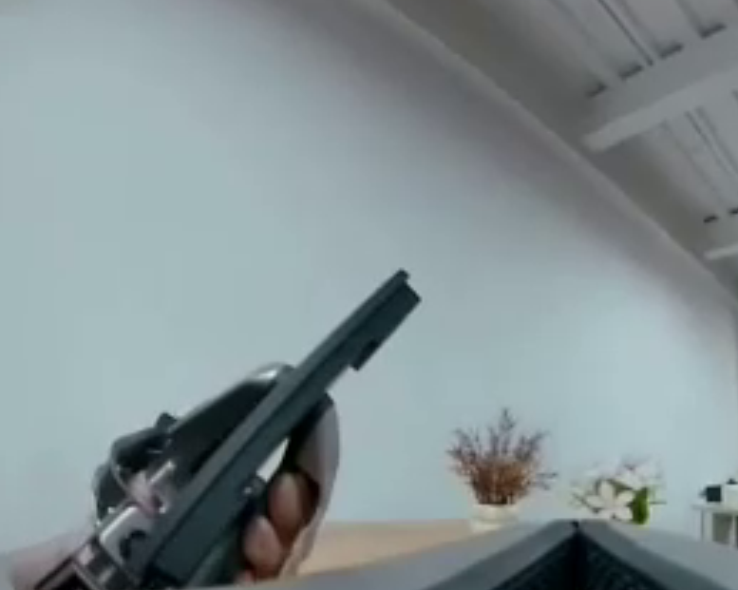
How far would I have to move to get from pixel (417, 232) to the handset near (277, 406) in a straight line (m)? Leave out the unit.
1.50
How far would I have to move to get from pixel (397, 377) to pixel (494, 132) in a straight line (m)? Leave out the unit.
1.23
How far would I have to move to get from pixel (249, 95) to pixel (676, 206) in a straight line (m)? Leave out the unit.
2.90
How far would I have to move to get from pixel (255, 141) to pixel (497, 257) in a straight line (m)? Leave out the unit.
1.03
